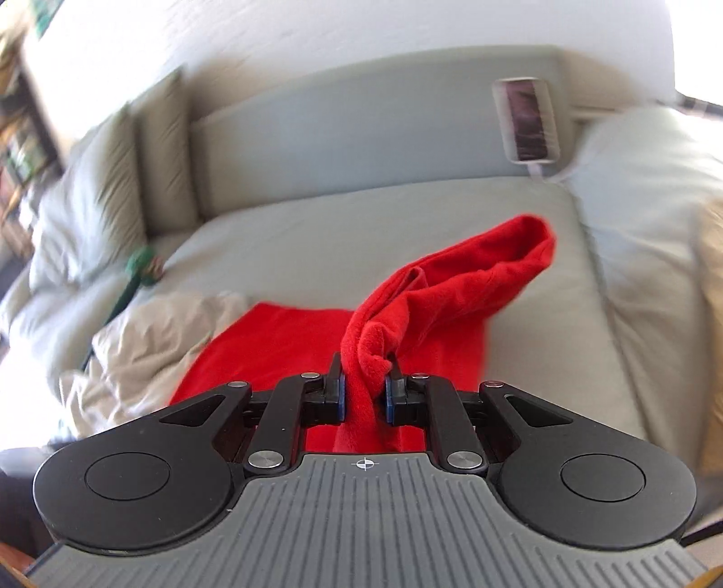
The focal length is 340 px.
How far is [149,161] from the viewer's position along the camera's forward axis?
0.718 m

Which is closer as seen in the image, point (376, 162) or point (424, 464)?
point (424, 464)

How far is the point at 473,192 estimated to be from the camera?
525mm

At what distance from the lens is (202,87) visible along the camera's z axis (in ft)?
2.526

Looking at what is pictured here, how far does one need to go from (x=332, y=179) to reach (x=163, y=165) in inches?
18.69

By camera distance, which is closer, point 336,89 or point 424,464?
point 424,464

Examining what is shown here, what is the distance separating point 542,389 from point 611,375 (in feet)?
0.232

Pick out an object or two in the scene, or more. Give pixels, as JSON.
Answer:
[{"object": "red garment", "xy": [452, 289]}]

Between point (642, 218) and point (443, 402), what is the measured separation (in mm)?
398

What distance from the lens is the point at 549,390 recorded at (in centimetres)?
25.1

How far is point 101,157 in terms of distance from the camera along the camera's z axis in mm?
657

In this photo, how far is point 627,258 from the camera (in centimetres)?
29.8

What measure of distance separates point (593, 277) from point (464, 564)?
1.312 feet

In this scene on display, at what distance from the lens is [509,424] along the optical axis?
68 mm

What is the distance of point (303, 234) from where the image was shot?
0.562m

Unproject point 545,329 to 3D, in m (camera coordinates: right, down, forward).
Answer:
(0.172, 0.043, 0.300)

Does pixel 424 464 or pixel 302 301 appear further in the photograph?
pixel 302 301

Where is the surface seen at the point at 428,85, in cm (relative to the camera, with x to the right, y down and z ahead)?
(10.9, -37.8, 54.8)
